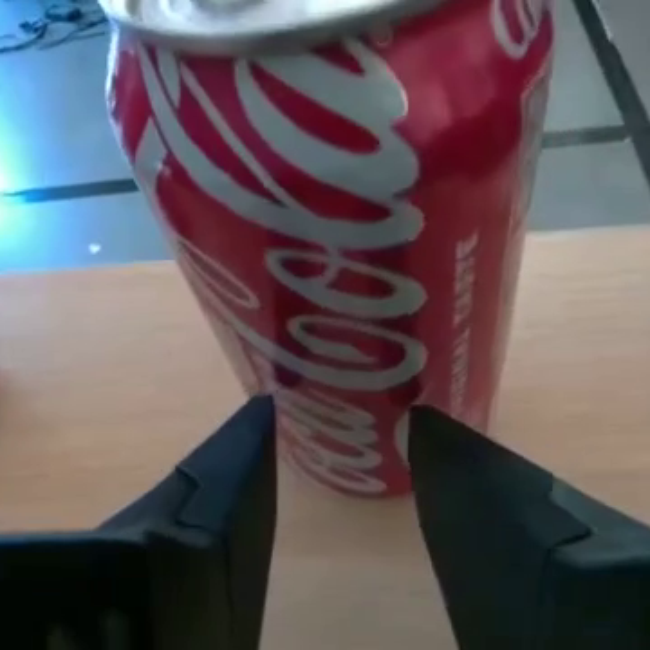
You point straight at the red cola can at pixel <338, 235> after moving 0.006 metres to the left and 0.041 metres up.
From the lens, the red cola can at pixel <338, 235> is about 0.073 metres away.
